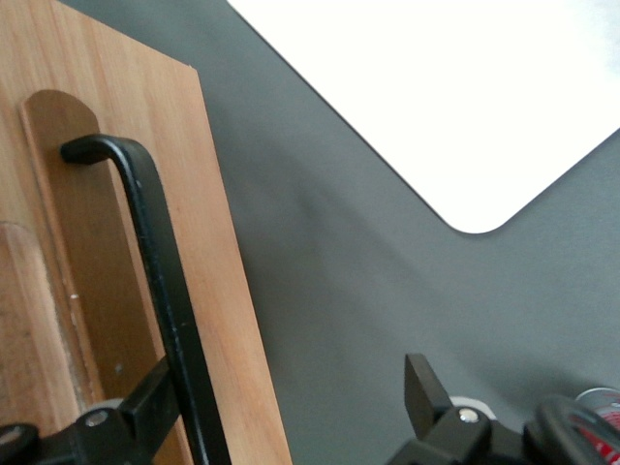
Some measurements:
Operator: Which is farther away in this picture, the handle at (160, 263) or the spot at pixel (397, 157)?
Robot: the spot at pixel (397, 157)
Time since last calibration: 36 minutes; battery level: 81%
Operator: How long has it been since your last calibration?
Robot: It has been 36 minutes since my last calibration.
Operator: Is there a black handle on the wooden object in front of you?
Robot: Yes, a black handle is on the wooden object.
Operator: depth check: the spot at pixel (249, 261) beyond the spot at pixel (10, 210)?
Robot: yes
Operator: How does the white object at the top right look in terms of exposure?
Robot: It is overexposed, appearing as a nearly featureless bright white area.
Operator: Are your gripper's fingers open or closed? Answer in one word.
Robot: Open
